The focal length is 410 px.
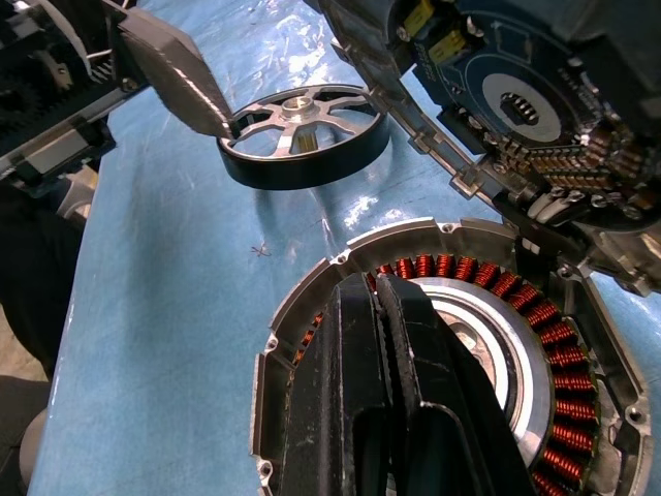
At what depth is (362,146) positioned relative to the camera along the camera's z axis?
0.17 metres

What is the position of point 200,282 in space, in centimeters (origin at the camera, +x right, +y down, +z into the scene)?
(-6.1, 1.6, 19.8)

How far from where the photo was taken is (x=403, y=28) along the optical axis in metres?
0.08

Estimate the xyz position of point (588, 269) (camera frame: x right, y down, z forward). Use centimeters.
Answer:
(6.4, 0.5, 9.8)

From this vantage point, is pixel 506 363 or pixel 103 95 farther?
pixel 103 95

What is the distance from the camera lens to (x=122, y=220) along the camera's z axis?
0.26 m

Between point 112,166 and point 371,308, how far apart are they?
304 millimetres

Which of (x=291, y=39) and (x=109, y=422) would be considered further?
(x=291, y=39)

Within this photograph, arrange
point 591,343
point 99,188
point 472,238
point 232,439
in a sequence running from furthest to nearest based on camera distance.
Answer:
1. point 99,188
2. point 232,439
3. point 472,238
4. point 591,343

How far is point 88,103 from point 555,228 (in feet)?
0.49

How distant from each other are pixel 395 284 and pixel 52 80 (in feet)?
0.41

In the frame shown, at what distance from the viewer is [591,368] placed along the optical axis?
0.10 metres

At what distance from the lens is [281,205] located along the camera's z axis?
0.21 metres

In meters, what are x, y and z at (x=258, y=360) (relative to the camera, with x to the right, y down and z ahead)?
(-0.021, 0.034, 0.126)

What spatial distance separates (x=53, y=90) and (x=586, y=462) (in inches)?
7.16

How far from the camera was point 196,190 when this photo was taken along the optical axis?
0.802ft

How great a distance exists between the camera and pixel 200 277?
0.20 m

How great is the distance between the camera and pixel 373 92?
0.10m

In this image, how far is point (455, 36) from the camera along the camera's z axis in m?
0.07

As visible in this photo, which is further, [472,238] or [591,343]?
[472,238]

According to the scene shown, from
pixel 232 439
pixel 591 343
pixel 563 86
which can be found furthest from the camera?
pixel 232 439

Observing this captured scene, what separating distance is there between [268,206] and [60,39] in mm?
109

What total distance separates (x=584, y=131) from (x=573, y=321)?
0.06 meters
